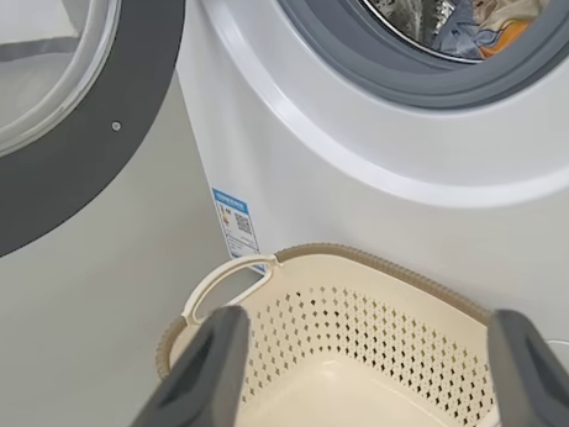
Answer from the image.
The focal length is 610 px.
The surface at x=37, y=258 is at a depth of 89.2 centimetres.
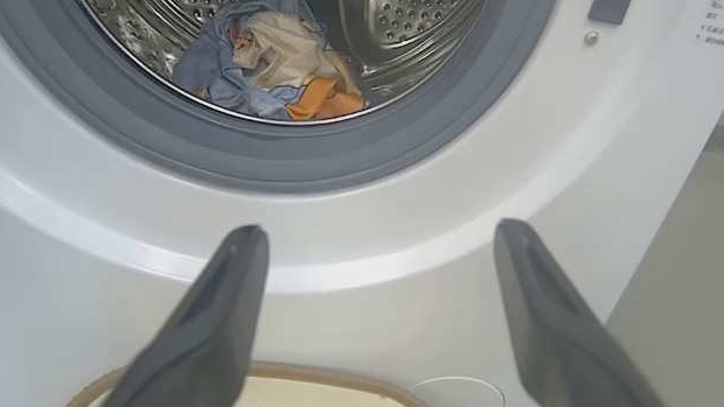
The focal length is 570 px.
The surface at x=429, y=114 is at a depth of 34.7 centimetres.
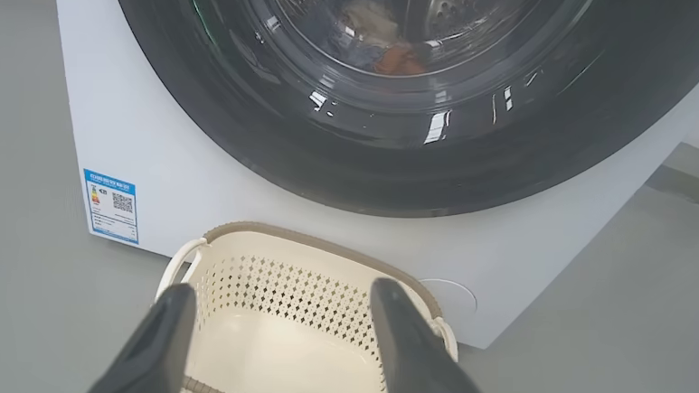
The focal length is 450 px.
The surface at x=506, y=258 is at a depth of 50.4 centimetres.
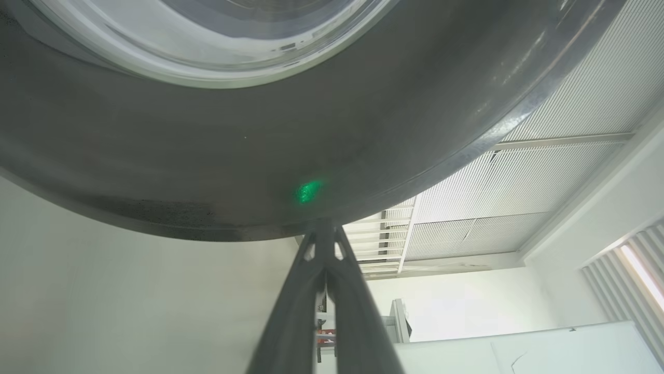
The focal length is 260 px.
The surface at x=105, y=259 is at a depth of 47.9 centimetres.
